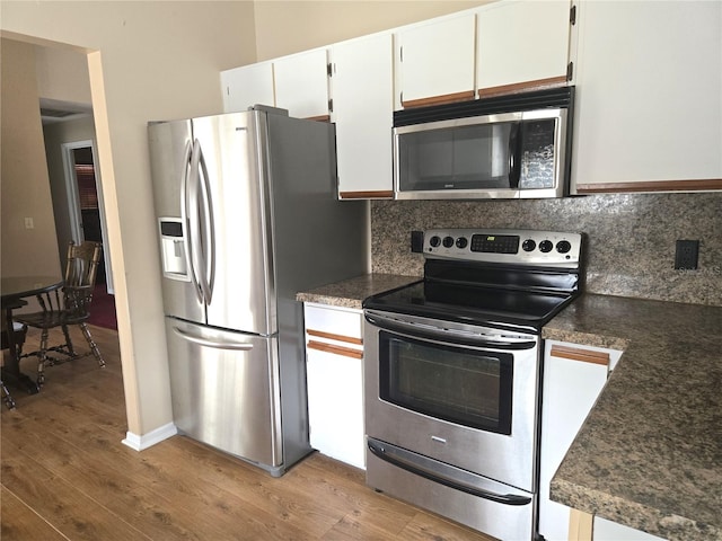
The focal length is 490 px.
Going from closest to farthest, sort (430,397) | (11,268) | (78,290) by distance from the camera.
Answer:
1. (430,397)
2. (78,290)
3. (11,268)

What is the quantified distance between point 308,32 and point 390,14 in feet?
1.98

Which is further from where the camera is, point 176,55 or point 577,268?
point 176,55

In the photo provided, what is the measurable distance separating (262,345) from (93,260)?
2.44 meters

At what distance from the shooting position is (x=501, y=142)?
193 cm

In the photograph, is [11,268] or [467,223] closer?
[467,223]

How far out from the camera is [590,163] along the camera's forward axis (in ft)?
6.00

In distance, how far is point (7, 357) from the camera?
4059 mm

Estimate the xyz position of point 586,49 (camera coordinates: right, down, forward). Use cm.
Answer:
(82, -81, 177)

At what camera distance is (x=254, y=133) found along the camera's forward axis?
2.16 m

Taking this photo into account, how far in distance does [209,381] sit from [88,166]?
21.2ft

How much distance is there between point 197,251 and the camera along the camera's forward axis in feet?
7.89

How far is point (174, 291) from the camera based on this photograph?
8.59ft

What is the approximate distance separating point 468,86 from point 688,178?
90 centimetres

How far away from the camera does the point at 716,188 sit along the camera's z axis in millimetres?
1627

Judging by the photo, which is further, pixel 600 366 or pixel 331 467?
pixel 331 467

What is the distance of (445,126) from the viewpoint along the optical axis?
206 centimetres

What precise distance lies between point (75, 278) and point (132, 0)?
2.47 meters

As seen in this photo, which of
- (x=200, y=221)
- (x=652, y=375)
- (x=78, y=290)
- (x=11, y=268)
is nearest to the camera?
(x=652, y=375)

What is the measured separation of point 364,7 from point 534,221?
155 centimetres

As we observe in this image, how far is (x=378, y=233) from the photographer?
111 inches

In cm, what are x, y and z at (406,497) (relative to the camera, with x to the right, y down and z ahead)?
(20, 99, 213)

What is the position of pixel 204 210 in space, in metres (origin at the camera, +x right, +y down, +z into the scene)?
(-0.76, -0.29, 2.35)
